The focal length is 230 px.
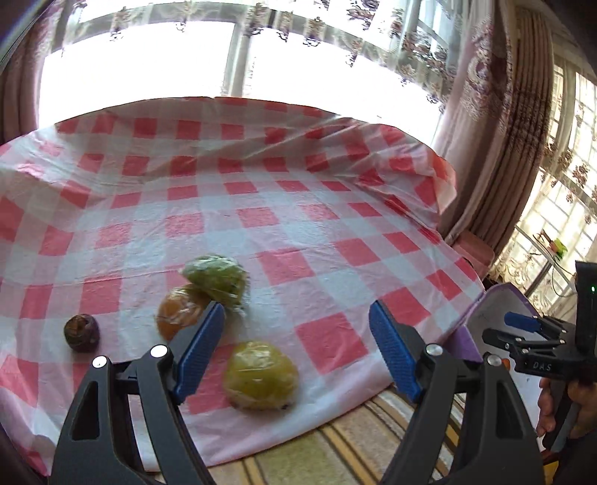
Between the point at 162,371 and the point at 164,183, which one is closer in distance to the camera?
the point at 162,371

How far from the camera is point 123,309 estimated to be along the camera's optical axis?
176 mm

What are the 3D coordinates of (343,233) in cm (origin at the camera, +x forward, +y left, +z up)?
(36.3, -7.4, 1.9)

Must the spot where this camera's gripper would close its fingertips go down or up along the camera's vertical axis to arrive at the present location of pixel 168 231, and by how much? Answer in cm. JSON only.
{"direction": "up", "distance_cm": 5.5}

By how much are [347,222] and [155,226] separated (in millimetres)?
313

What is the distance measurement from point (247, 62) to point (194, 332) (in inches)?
28.79

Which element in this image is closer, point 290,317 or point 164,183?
point 290,317

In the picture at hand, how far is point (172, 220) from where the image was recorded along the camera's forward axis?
30.5cm

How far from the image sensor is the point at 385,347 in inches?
3.54

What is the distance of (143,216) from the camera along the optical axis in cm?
29.8

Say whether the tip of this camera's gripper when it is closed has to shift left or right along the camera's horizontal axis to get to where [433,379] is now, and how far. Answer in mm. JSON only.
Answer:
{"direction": "right", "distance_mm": 43}

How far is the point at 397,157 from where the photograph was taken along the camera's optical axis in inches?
17.98

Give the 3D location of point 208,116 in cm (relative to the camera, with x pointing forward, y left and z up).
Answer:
(48.0, 22.1, 32.1)

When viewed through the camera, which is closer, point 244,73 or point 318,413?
point 318,413

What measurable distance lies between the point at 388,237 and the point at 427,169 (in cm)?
18.7

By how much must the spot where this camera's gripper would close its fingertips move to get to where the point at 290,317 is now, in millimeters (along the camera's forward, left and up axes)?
(89, 6, -36)

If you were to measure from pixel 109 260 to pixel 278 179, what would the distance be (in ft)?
1.238

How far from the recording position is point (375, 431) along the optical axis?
131 millimetres

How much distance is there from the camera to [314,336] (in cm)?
20.6

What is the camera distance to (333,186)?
52.6 centimetres

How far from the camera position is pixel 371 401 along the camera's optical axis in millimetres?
161

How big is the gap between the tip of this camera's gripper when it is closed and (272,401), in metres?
0.079

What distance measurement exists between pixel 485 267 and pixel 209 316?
1.356 m

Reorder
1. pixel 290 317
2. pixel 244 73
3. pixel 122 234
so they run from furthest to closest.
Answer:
pixel 244 73
pixel 122 234
pixel 290 317

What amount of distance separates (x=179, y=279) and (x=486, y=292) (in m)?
0.476

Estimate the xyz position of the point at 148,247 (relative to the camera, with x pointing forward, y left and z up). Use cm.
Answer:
(25.2, 19.1, -0.2)

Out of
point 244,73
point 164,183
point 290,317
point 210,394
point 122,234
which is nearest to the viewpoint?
point 210,394
